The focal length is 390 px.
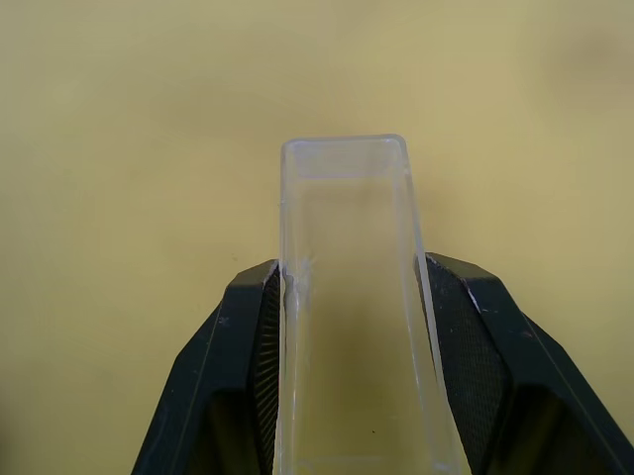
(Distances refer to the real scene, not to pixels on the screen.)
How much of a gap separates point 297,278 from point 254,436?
0.157 feet

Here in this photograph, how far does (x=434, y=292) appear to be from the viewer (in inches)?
3.33

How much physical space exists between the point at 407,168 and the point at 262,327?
0.07 m

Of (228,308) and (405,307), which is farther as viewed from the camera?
(405,307)

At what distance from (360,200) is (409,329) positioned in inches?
1.63

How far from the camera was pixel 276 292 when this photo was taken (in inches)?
3.15

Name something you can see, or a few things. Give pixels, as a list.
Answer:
- clear cover (349, 298)

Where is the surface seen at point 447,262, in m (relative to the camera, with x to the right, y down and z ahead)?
(0.028, 0.006, 0.085)

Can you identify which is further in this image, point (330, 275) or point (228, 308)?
point (330, 275)

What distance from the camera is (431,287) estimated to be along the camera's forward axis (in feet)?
0.28

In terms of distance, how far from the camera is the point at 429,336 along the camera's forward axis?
0.280 ft

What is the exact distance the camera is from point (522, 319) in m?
0.07

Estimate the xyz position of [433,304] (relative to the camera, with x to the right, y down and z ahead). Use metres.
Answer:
(0.025, 0.015, 0.085)

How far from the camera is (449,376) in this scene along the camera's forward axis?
7.5 cm

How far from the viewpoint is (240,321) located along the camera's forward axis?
0.221 feet

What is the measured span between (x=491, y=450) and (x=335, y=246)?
6.2 centimetres

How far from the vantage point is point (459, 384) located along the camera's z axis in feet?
0.24
